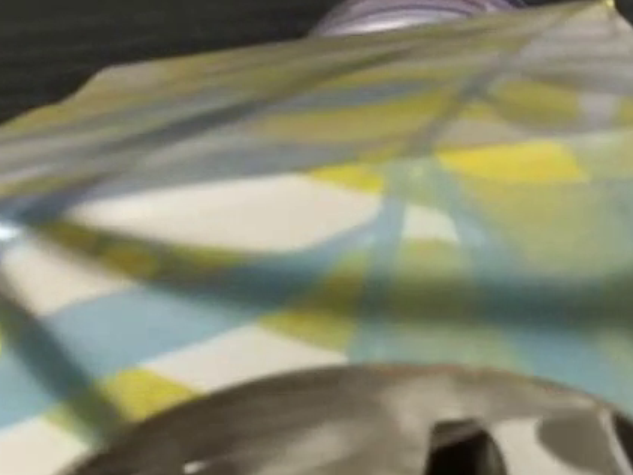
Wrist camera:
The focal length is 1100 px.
How far is the point at (x=262, y=319) from me, looking through this camera, in cm? Tell me briefly.

Maybe 13 centimeters.

How far does the Kleenex tissue box at (x=314, y=269) lie from the point of view of this shot, in cm? Tell me briefly.

Close to 13 centimeters.

Checking: how far is the point at (x=555, y=355) from my camera right now, in cm? Tell me briefly.

The camera is 13 centimeters from the point at (x=555, y=355).

I'd like to know the distance between the point at (x=555, y=355) and the point at (x=253, y=247). Answer in cm. Tell me briefly.

4 centimeters

Given 7.5 centimeters, is the point at (x=253, y=247) nearer the camera than that? (yes/no)

no

What is the distance between the camera and the point at (x=609, y=215), in cm? Tell me briefly.

I'd say 12 centimeters.

